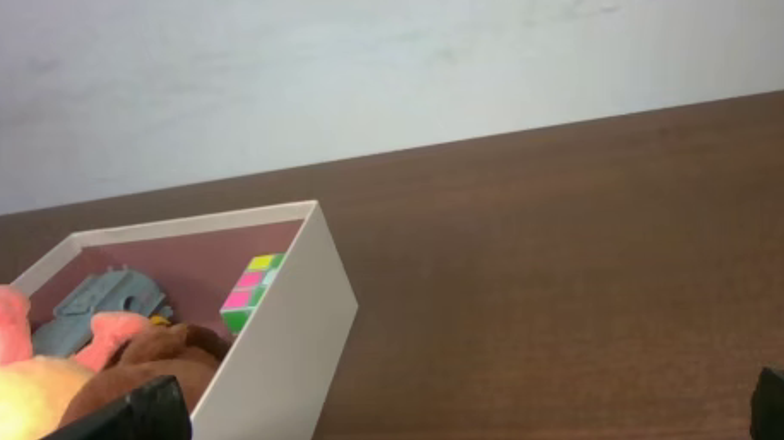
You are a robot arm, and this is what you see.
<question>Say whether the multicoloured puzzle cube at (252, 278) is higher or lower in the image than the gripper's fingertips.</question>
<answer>Higher</answer>
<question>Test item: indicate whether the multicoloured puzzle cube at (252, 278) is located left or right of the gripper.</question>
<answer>Left</answer>
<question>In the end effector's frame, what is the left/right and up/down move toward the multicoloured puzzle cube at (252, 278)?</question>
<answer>Left by 5.2 in, down by 4.8 in</answer>
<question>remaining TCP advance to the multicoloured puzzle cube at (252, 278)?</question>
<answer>Around 9.2 in</answer>
